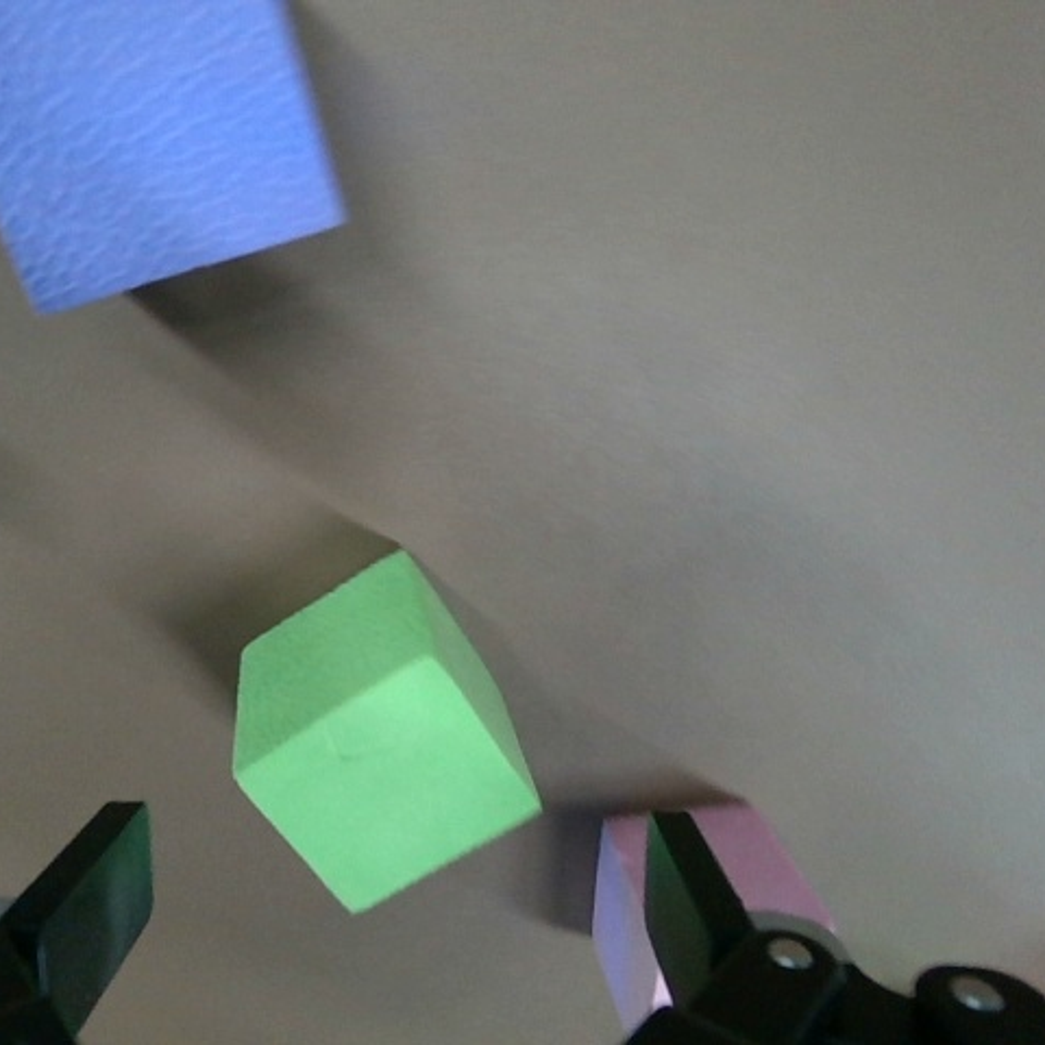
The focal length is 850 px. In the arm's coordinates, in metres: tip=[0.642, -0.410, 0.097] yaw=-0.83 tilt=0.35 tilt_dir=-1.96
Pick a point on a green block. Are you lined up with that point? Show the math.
Green block: at (375, 745)
Going straight down, the gripper lands at: (380, 712)
Error right in the image ≈ -0.001 m
Error up in the image ≈ -0.010 m
Image right, in the arm's axes = (cos(yaw), sin(yaw)) = (cos(-0.83), sin(-0.83)) = (0.675, -0.738)
Image up, in the arm's axes = (-sin(yaw), cos(yaw)) = (0.738, 0.675)
Move = error right × image right + error up × image up = -0.001 × (0.675, -0.738) + (-0.010) × (0.738, 0.675) = (-0.008, -0.006) m
New position = tip + move = (0.642, -0.410) + (-0.008, -0.006) = (0.634, -0.416) m
Length of the move = √((-0.008)² + (-0.006)²) = 0.010 m
Lined up (within 0.02 m)? 0.010 < 0.02, so yes
